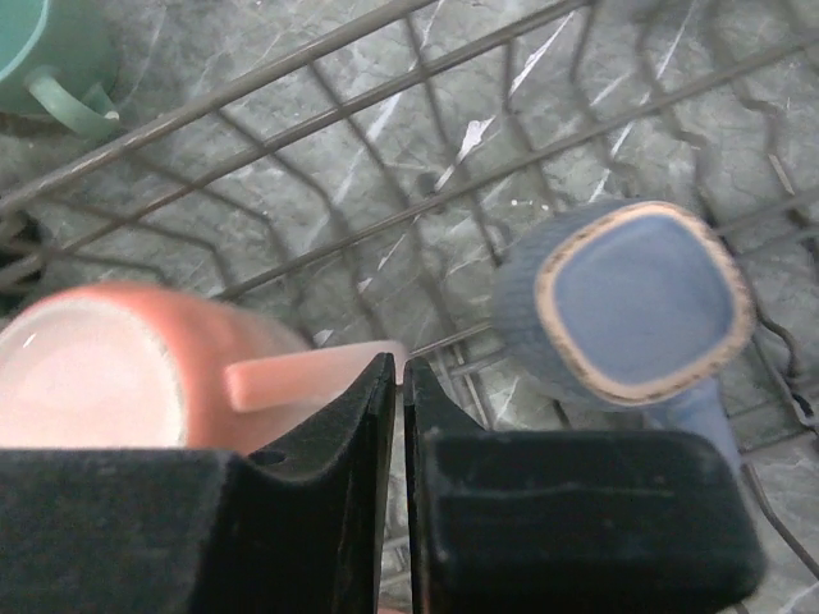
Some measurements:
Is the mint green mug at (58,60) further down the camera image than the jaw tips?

No.

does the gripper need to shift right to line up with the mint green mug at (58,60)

No.

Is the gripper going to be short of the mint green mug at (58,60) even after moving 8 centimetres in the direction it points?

Yes.

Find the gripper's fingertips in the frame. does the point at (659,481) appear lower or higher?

Lower.

